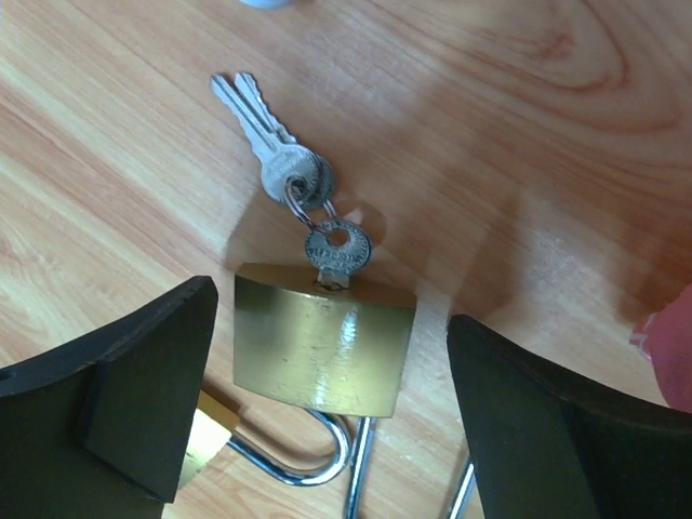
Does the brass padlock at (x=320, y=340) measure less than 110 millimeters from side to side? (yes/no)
Yes.
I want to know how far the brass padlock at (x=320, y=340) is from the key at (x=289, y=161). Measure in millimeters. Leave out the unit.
55
